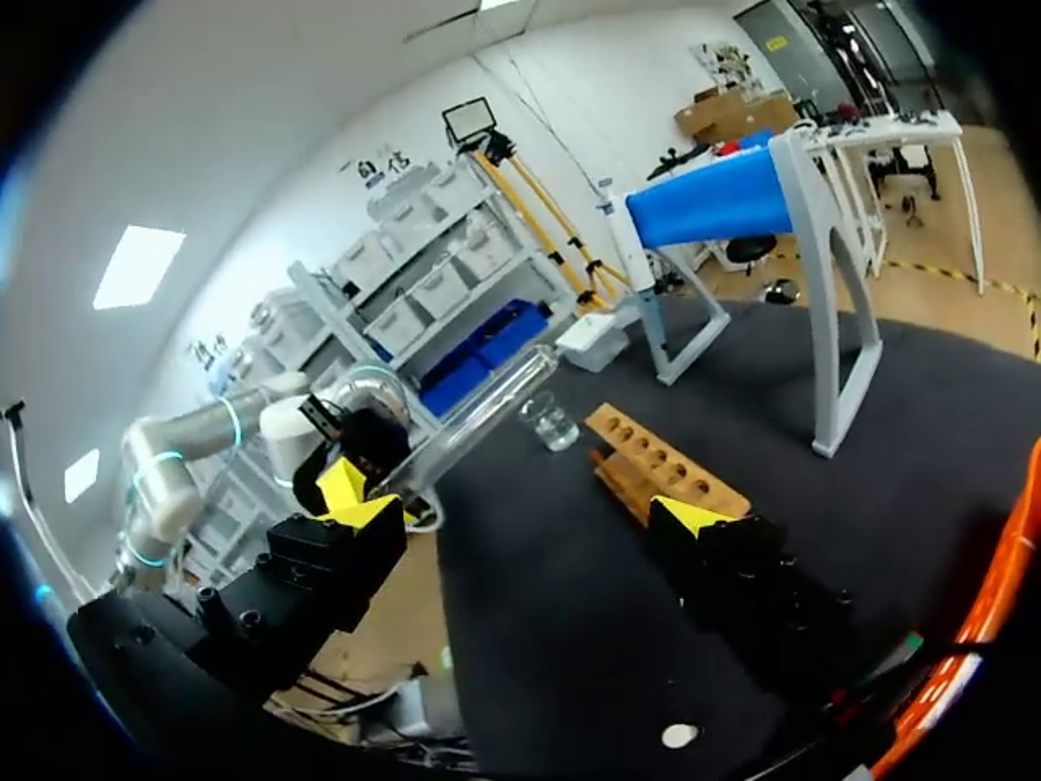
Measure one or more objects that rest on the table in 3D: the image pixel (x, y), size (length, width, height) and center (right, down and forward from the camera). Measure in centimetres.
- wooden test tube rack: [641, 467]; [22.2, 7.0, 8.7]; [13.8, 10.0, 31.5] cm

